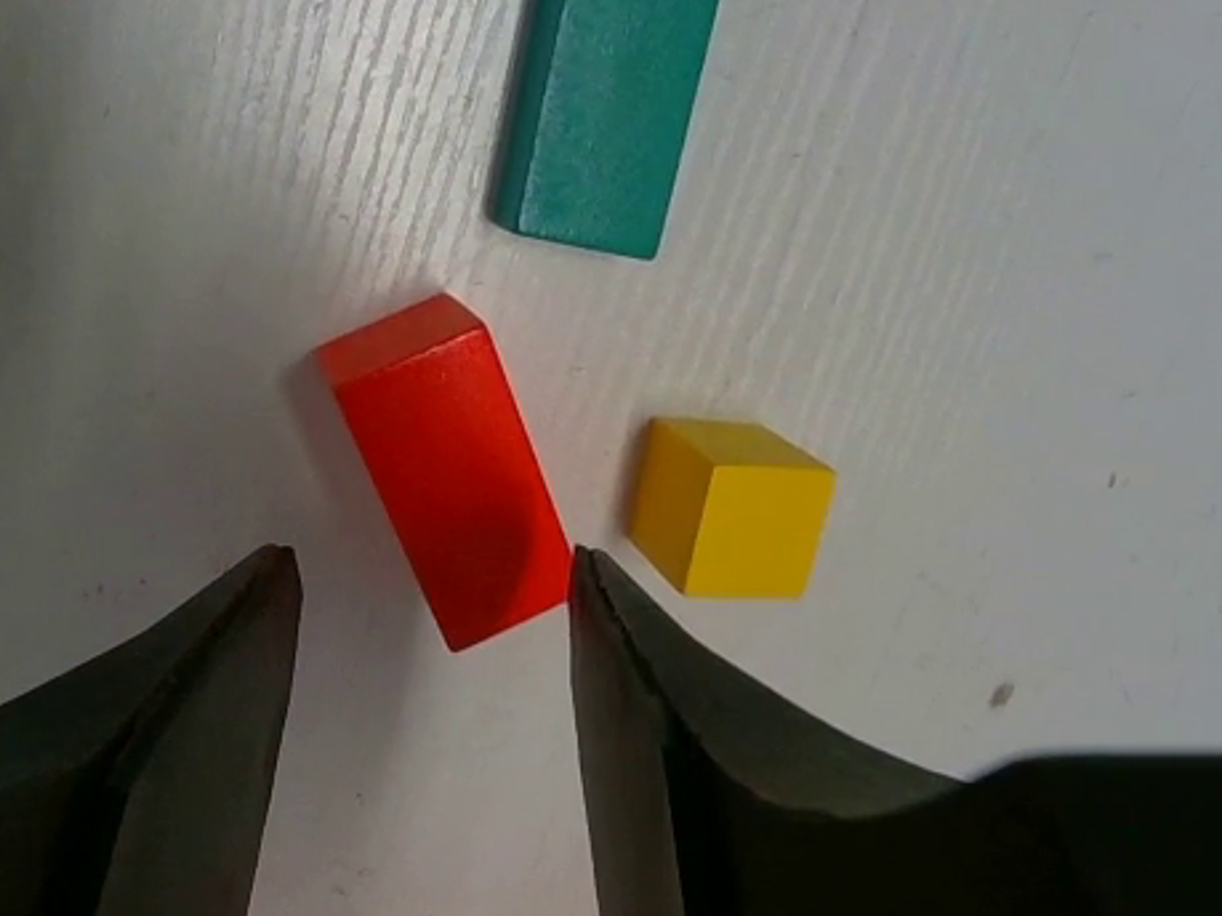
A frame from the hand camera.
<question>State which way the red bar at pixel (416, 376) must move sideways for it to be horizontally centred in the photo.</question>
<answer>right</answer>
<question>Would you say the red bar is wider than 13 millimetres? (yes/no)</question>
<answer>yes</answer>
